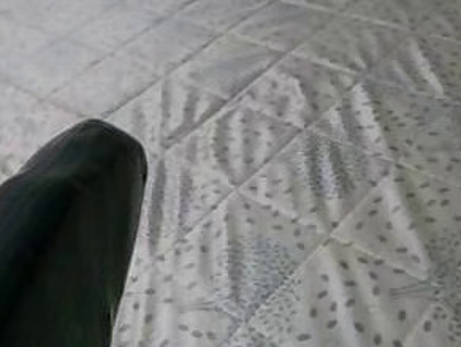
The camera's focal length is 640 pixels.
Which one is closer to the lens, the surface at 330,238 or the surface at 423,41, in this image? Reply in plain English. Between the surface at 423,41 and the surface at 330,238, the nearer to the camera turns out to be the surface at 330,238.
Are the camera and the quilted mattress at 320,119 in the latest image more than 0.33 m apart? yes
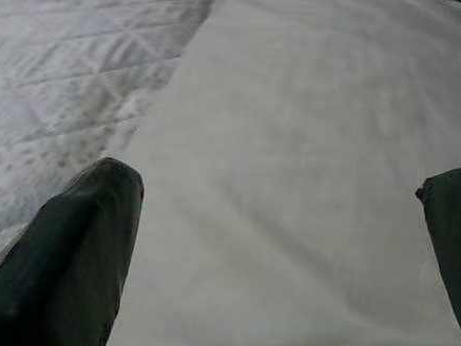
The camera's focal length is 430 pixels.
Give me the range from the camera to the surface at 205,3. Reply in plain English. Looking through the camera, the surface at 205,3 is about 0.811 m away.
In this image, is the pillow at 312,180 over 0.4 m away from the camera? no
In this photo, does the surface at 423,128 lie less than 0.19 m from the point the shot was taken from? no
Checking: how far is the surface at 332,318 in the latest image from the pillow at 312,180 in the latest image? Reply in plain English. The Euclidean distance from the surface at 332,318 in the latest image to the pillow at 312,180 in the latest image measures 0.074 m.
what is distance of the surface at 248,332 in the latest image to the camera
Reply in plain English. The estimated depth of the surface at 248,332 in the latest image from the camera is 0.177 m.
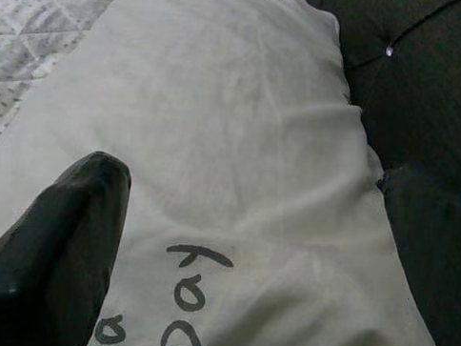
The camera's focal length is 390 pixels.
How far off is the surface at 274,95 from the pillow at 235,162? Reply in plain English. The vector from the pillow at 235,162 to the surface at 274,95 has a length of 0.089 m.
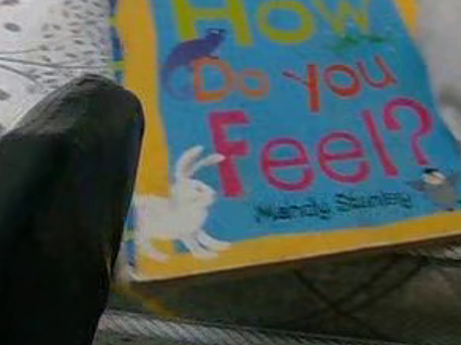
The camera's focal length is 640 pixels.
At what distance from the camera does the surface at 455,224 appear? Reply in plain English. The photo places the surface at 455,224 at a depth of 0.280 m.
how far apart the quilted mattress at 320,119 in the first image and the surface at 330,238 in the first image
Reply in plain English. A string stretched from the quilted mattress at 320,119 in the first image to the surface at 330,238 in the first image would measure 0.153 m.
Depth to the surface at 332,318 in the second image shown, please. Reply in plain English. The camera sees the surface at 332,318 in the second image shown at a depth of 0.168 m.
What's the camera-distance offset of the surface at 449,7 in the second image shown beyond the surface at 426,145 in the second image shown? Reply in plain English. The depth of the surface at 449,7 in the second image shown exceeds that of the surface at 426,145 in the second image shown by 0.249 m.
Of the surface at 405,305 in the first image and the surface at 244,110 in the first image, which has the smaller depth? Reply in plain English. Of the surface at 405,305 in the first image and the surface at 244,110 in the first image, the shallower in depth is the surface at 405,305 in the first image.
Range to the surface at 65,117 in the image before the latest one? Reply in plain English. The z-distance from the camera to the surface at 65,117 in the image before the latest one is 0.281 m.
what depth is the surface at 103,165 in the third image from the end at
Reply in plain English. The camera sees the surface at 103,165 in the third image from the end at a depth of 0.095 m.
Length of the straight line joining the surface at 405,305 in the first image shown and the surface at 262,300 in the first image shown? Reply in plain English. The distance from the surface at 405,305 in the first image shown to the surface at 262,300 in the first image shown is 0.108 m.
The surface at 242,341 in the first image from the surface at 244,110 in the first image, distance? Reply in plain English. The segment joining the surface at 242,341 in the first image and the surface at 244,110 in the first image has a length of 0.270 m.
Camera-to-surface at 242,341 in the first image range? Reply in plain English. Relative to the camera, the surface at 242,341 in the first image sits at a depth of 0.482 m.
